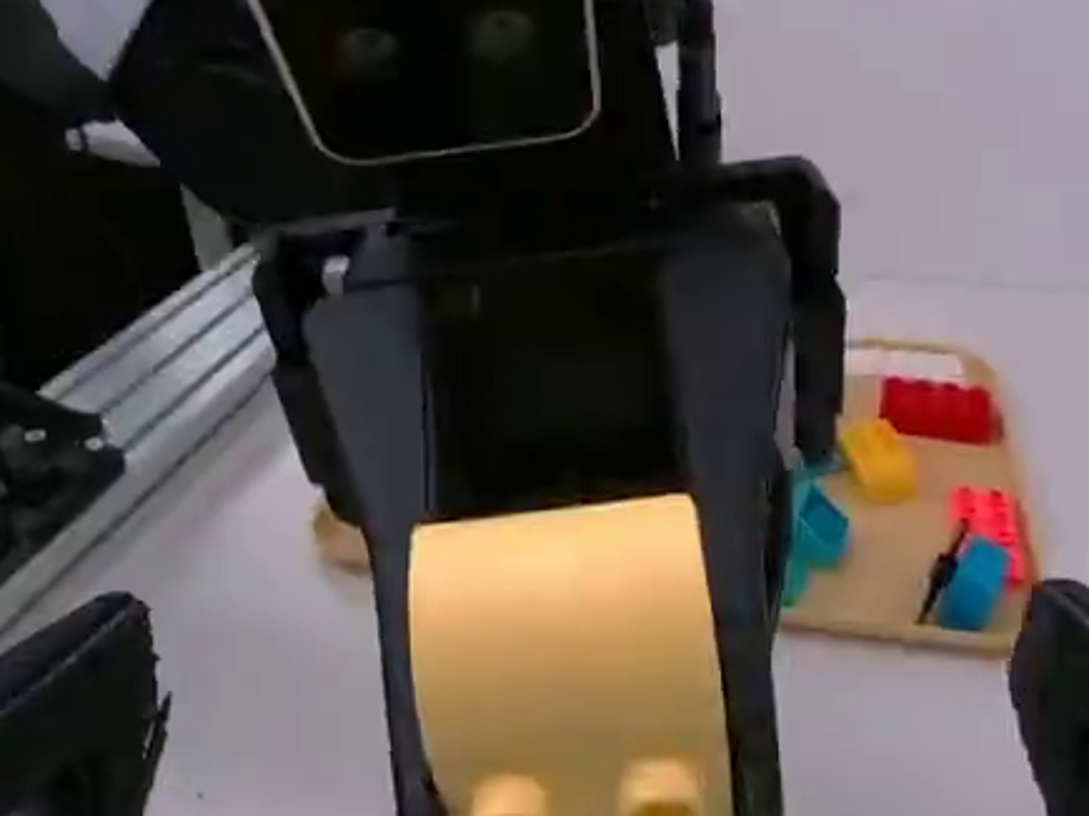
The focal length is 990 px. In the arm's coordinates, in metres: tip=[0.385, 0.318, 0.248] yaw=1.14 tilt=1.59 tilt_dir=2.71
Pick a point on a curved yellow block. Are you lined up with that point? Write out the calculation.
Curved yellow block: at (564, 657)
Going straight down, the gripper lands at: (594, 712)
Offset right in the picture ≈ -0.003 m
Offset up in the picture ≈ 0.003 m
Picture right, in the arm's axes = (cos(yaw), sin(yaw)) = (cos(1.14), sin(1.14)) = (0.418, 0.909)
Picture up, in the arm's axes = (-sin(yaw), cos(yaw)) = (-0.909, 0.418)
Move = offset right × picture right + offset up × picture up = -0.003 × (0.418, 0.909) + 0.003 × (-0.909, 0.418) = (-0.004, -0.001) m
New position = tip + move = (0.385, 0.318) + (-0.004, -0.001) = (0.381, 0.317) m
Length of the move = √((-0.004)² + (-0.001)²) = 0.004 m
Lined up (within 0.02 m)? 0.004 < 0.02, so yes
